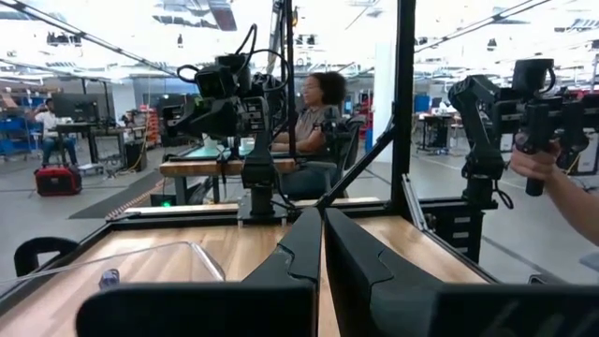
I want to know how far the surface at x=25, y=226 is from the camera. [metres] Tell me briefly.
Looks like 3.15 m.
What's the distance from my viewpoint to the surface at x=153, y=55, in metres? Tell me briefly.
Approximately 5.02 m.
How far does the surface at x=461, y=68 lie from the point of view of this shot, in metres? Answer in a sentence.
It's 5.13 m away.
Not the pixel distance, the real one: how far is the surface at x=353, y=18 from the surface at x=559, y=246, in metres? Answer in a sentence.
That's roughly 4.33 m.
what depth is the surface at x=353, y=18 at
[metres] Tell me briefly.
About 5.11 m.
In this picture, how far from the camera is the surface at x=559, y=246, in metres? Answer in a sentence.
It's about 2.53 m away.
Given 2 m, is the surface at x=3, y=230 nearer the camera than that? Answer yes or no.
no
